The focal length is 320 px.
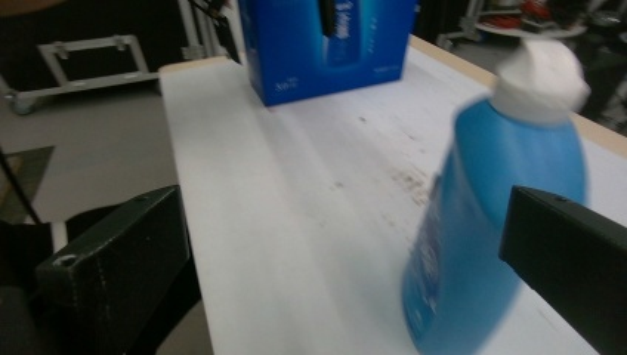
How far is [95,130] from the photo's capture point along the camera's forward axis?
1658mm

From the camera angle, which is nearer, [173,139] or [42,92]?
[173,139]

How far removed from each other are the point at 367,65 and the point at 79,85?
1.866m

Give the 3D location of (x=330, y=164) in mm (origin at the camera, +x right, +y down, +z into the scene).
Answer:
(21, -15, 387)

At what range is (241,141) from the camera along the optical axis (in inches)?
16.75

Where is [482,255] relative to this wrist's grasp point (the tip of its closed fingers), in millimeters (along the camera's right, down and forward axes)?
(71, 30, 39)

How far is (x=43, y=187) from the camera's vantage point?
133.7 centimetres

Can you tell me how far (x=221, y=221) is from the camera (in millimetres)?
323

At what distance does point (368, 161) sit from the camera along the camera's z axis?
1.282 ft

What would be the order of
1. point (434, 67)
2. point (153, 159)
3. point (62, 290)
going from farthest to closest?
point (153, 159) → point (434, 67) → point (62, 290)

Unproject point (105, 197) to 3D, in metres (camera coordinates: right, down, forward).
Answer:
(-0.835, 0.082, 1.286)

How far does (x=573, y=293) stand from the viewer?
0.235 feet

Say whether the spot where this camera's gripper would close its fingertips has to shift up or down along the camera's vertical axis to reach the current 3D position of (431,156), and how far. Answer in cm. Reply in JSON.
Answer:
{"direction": "up", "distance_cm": 3.3}

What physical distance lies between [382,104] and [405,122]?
0.058 m

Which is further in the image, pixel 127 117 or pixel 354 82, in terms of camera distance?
pixel 127 117

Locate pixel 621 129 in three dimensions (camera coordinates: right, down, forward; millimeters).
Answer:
(1410, -217, 1460)

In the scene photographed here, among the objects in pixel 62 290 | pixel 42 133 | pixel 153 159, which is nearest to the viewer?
pixel 62 290

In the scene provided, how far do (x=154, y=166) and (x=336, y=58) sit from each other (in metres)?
1.211

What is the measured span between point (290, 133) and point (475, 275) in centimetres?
31.8

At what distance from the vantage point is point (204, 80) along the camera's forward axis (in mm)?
566

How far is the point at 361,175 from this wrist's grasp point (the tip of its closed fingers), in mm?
264

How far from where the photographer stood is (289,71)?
1.535 ft

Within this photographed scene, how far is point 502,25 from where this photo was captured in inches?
100.66

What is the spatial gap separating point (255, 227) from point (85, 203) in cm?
127.2

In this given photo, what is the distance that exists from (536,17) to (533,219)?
331.9cm

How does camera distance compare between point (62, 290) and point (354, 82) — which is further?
point (354, 82)

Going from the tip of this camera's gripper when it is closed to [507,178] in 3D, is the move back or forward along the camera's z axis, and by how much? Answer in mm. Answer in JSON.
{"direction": "forward", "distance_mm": 21}
